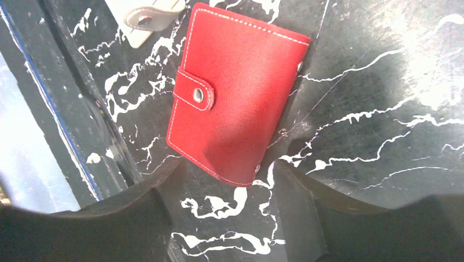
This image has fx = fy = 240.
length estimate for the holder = 0.104 m
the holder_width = 0.074 m
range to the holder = 0.146 m
